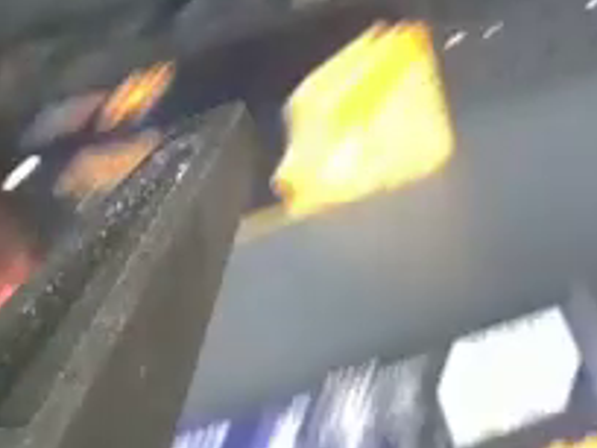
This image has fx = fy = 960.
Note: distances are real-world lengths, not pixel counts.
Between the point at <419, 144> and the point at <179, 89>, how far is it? roughly 0.105m
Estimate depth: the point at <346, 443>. roughly 0.246m
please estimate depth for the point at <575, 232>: roughly 0.397m
